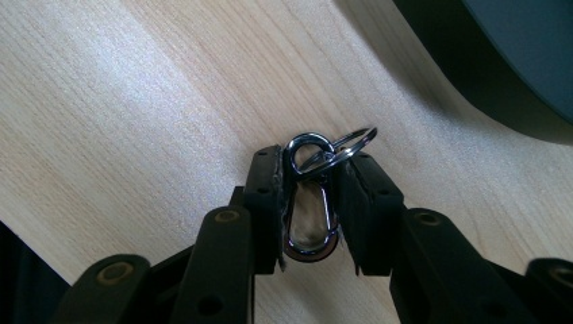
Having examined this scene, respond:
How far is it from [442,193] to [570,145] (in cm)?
3.9

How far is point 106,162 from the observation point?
0.357ft

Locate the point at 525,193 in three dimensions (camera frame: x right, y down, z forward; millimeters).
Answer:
(91, 12, 111)

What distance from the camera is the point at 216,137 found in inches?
4.22

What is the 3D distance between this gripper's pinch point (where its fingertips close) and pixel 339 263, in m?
0.036

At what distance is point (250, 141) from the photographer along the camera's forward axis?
0.107 metres

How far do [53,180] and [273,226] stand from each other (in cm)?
9.3

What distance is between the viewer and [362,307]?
0.119 m

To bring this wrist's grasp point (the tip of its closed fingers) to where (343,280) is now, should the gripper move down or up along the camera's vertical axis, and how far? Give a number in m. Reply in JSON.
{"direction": "down", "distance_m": 0.041}

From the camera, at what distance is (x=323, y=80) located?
4.08 inches

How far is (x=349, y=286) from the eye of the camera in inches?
4.63

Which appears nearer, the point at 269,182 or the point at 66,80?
the point at 269,182

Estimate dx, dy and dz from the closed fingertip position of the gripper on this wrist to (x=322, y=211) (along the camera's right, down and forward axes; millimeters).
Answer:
(3, 10, -17)

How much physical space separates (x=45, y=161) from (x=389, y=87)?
0.425ft

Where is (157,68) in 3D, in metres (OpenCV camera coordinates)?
(-0.045, -0.033, 0.103)

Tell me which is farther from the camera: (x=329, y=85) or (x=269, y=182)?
(x=329, y=85)

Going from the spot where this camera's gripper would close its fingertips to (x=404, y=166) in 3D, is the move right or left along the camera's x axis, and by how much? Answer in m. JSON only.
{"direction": "right", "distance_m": 0.035}

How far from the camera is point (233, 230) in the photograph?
0.217 ft

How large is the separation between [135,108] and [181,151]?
2.2 centimetres

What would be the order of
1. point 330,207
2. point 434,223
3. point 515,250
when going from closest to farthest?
point 434,223 → point 330,207 → point 515,250

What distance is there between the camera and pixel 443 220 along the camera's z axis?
0.069 meters

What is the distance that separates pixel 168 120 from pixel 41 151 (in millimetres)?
50

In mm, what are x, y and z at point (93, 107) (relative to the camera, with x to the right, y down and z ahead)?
(-69, -20, 105)

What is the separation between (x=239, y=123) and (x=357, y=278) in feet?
0.250

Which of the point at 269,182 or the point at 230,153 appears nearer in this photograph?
the point at 269,182

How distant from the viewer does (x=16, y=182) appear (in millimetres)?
110

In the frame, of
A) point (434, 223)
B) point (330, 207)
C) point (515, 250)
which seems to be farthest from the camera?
point (515, 250)
